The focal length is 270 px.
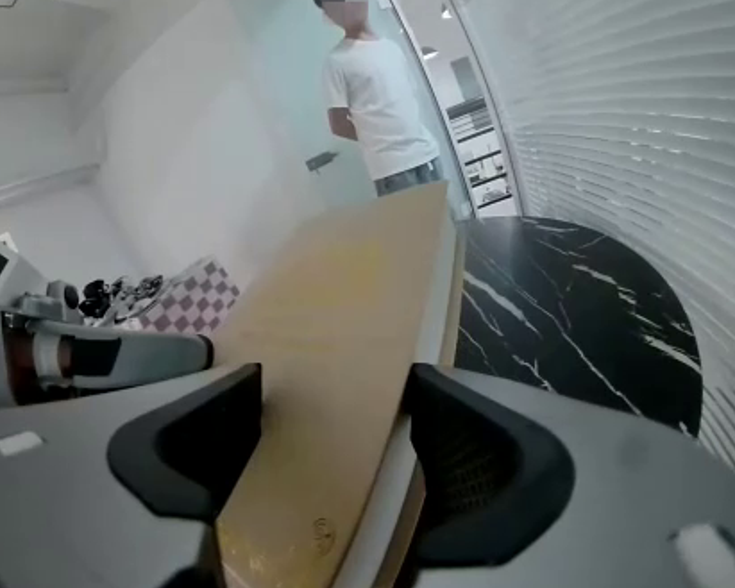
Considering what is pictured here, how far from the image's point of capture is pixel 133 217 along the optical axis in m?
1.992

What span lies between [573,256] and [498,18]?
53.6cm

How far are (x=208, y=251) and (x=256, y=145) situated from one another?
1.040 meters

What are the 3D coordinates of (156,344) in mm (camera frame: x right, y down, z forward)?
(-114, 33, 126)

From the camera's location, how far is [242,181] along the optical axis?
172.0 cm

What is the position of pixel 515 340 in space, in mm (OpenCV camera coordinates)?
(196, 67, 346)

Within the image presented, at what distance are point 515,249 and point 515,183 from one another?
15.69 inches

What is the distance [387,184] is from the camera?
1084 millimetres

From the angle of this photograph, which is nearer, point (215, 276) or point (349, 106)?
point (349, 106)

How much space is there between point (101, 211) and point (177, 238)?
109.7 centimetres

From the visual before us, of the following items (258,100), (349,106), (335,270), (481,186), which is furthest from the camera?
(481,186)

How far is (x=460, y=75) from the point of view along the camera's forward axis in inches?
88.22

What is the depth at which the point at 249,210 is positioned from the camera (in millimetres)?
1835

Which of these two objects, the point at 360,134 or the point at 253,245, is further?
the point at 253,245

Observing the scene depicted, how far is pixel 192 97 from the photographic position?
1.389 metres

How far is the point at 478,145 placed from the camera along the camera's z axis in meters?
1.795

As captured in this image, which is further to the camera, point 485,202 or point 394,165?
point 485,202

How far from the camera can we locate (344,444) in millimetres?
98

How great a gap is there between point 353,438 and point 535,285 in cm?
41.1

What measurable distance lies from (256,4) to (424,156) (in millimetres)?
1566

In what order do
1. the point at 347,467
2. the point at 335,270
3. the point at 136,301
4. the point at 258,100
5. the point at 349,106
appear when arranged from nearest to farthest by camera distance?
the point at 347,467, the point at 335,270, the point at 349,106, the point at 136,301, the point at 258,100

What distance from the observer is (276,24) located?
1.105 metres

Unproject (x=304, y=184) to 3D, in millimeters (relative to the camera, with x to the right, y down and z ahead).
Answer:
(-422, -731, 1689)
